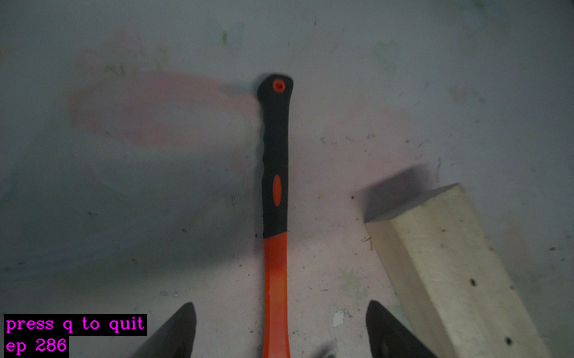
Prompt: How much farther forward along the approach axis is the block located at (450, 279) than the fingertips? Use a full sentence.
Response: For the fingertips to be even with the block located at (450, 279), the arm must advance 5.1 centimetres.

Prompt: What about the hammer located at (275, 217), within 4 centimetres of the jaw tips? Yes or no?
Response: no

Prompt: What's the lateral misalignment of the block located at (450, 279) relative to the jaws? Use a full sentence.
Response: To line the gripper up with the block located at (450, 279), it needs to move 13.6 centimetres to the right.

